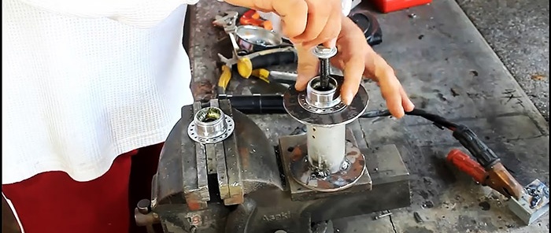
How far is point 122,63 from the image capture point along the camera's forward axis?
75cm

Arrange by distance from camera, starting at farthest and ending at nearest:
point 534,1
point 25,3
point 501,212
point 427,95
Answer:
point 534,1 → point 427,95 → point 501,212 → point 25,3

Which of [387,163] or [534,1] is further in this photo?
[534,1]

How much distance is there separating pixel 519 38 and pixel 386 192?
1.62ft

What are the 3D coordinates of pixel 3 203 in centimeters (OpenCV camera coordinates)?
(-41, 13, 94)

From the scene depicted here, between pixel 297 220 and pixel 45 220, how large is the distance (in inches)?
15.2

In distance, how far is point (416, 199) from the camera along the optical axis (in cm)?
76

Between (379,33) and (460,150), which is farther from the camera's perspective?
(379,33)

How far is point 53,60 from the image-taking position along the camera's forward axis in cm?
69

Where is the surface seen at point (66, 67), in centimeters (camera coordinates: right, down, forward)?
(-24, -6, 70)

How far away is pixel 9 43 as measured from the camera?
2.19 feet

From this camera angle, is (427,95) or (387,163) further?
(427,95)

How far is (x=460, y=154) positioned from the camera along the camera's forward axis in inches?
31.2

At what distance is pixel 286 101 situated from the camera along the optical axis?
0.67 m

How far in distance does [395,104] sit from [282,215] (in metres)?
0.20

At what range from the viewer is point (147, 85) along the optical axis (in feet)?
2.60

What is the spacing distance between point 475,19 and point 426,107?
30 centimetres

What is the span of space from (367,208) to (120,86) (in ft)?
1.10

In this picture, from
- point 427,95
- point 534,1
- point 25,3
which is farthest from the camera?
point 534,1

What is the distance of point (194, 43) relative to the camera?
1070mm

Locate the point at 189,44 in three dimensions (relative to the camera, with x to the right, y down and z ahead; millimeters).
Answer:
(-152, -127, 1088)

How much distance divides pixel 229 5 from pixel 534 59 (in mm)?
542

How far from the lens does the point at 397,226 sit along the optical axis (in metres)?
0.73
